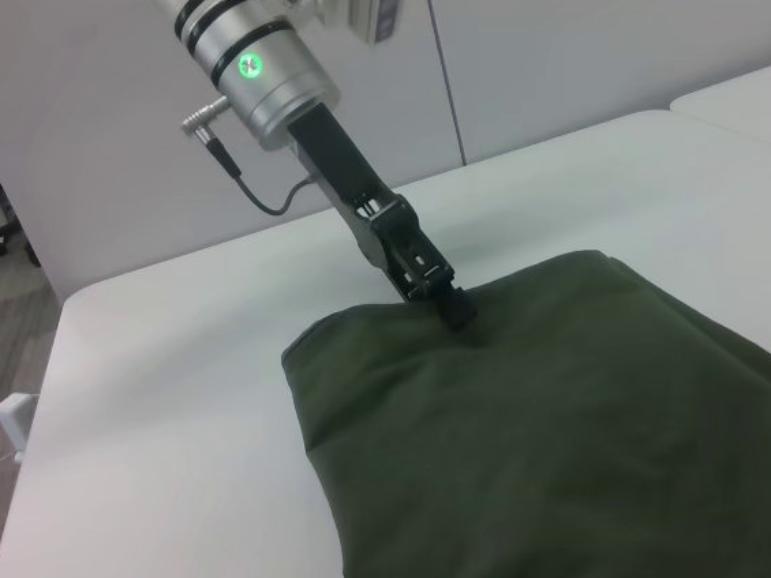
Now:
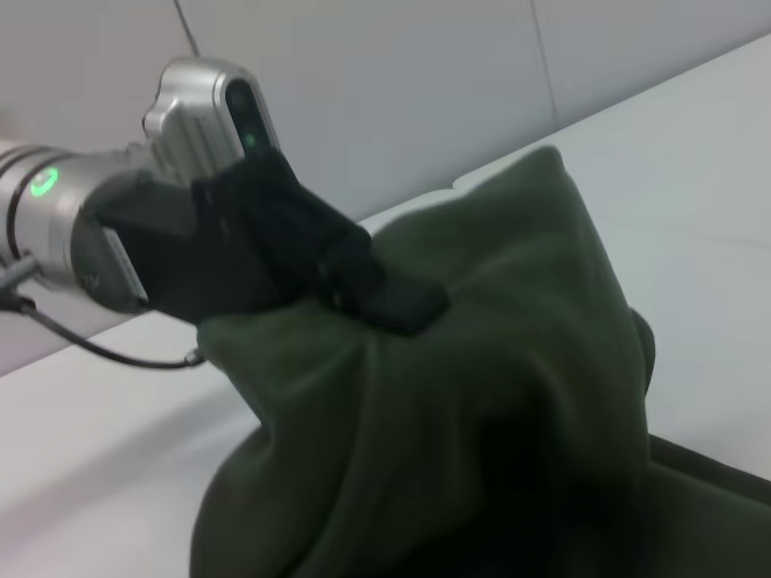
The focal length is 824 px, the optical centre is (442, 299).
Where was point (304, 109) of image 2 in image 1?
[522, 7]
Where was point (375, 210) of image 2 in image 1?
[583, 124]
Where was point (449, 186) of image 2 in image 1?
[666, 106]
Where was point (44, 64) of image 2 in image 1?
out of view
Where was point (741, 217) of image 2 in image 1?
out of view
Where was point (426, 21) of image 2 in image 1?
out of view
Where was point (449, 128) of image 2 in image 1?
[678, 41]
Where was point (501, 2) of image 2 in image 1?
out of view
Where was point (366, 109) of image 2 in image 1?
[588, 12]
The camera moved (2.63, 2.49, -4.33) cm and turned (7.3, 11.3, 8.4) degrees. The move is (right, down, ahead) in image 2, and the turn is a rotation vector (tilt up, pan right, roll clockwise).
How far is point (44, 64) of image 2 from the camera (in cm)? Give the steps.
Match in image 1: out of view, so can't triangulate
Estimated depth ≈ 74.3 cm
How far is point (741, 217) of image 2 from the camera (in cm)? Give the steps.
Match in image 1: out of view, so can't triangulate
Estimated depth ≈ 61.5 cm
